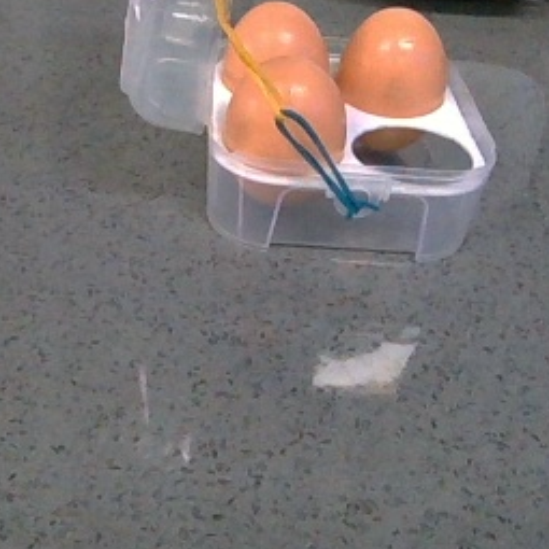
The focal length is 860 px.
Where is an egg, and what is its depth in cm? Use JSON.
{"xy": [392, 72], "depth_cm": 32.2}
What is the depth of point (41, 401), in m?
0.243
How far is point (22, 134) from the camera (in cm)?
36.6
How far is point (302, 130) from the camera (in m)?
0.279
